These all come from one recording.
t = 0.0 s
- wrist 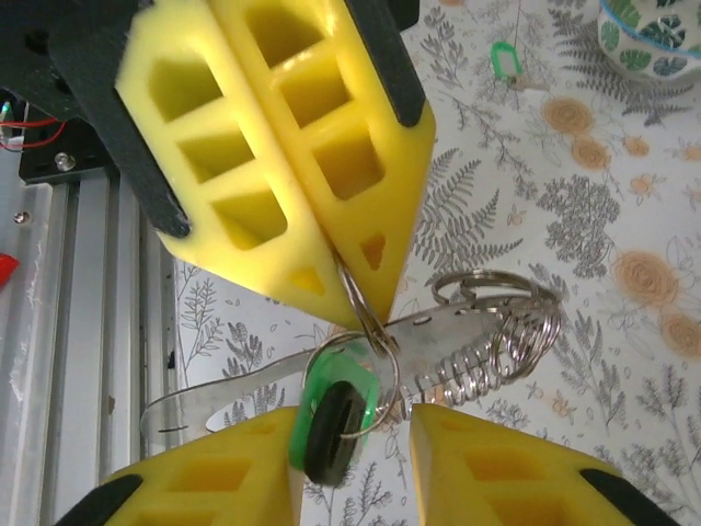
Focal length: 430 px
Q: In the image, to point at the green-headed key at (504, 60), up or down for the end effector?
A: up
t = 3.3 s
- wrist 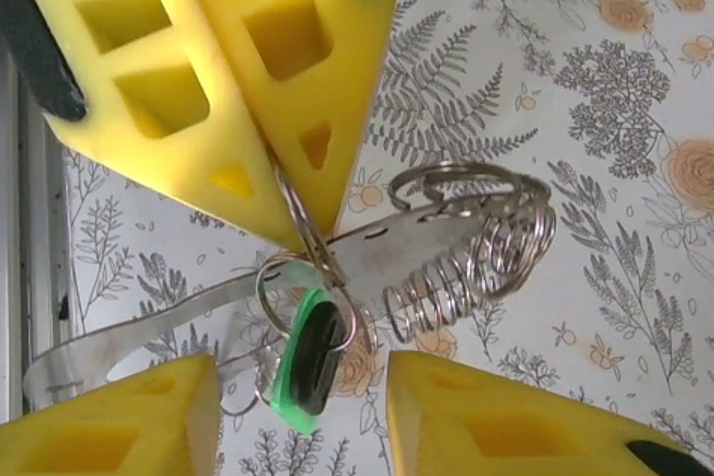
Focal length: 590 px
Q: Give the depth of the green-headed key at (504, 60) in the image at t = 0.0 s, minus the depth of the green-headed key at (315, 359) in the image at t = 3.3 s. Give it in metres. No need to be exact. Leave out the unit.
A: 0.28
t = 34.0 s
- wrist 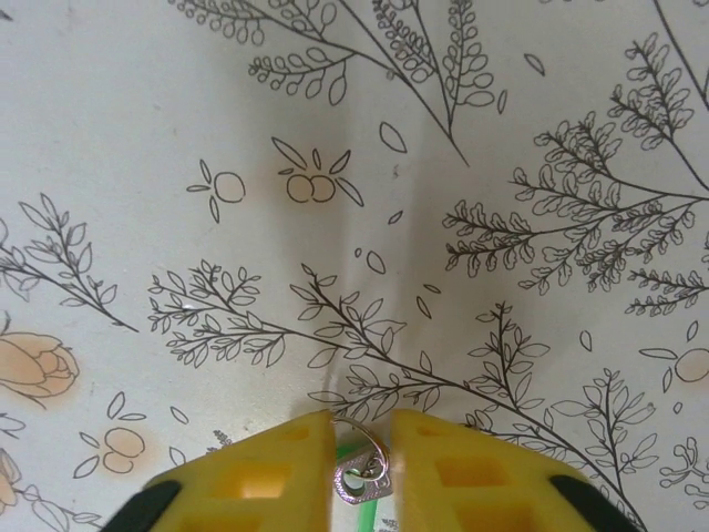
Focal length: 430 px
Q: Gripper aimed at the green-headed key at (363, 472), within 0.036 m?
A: yes
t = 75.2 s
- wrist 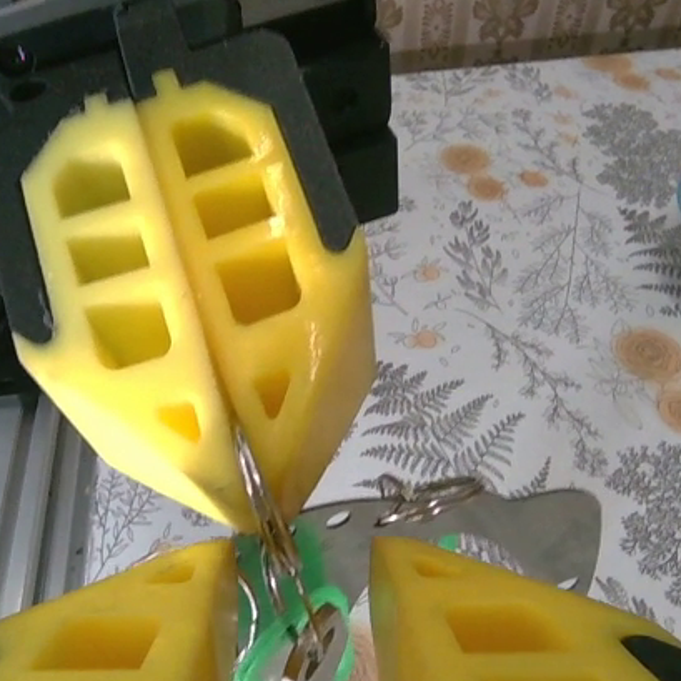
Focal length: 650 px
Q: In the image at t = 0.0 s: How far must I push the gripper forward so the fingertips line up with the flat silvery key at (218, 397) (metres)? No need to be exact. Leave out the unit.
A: 0.12
